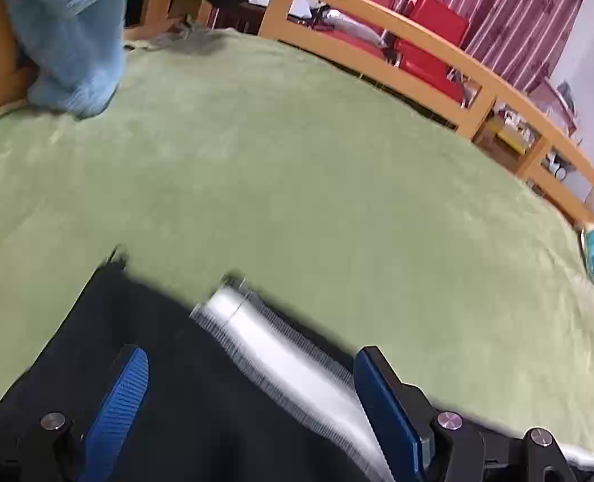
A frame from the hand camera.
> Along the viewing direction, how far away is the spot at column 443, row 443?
6.9 centimeters
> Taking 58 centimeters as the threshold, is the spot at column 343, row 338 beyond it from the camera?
nope
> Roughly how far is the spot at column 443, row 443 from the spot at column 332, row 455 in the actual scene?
18.2 centimeters
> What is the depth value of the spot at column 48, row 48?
31.6 centimeters
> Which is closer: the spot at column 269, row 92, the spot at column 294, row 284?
the spot at column 294, row 284
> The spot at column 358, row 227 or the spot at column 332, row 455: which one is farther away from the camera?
the spot at column 358, row 227
